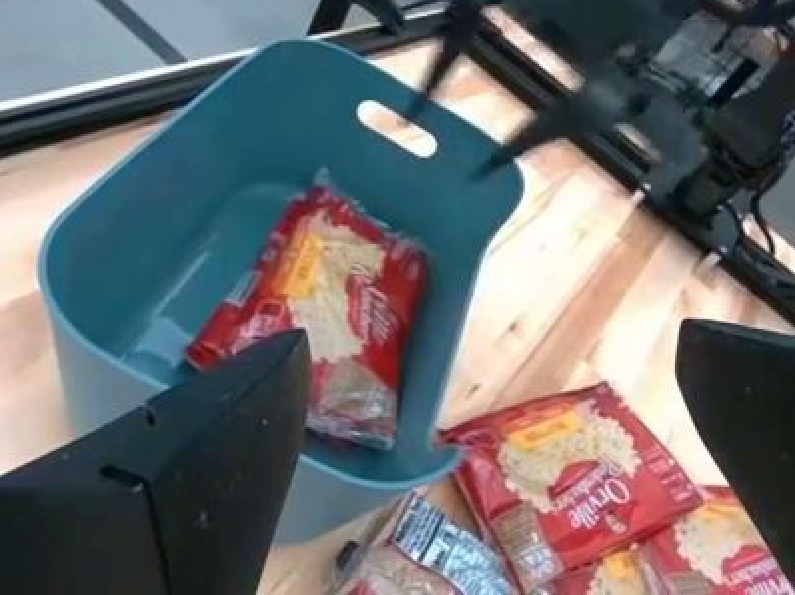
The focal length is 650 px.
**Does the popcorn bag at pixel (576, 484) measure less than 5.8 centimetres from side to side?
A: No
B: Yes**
A

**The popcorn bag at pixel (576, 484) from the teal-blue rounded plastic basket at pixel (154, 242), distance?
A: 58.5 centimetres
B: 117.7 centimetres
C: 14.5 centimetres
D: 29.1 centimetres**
D

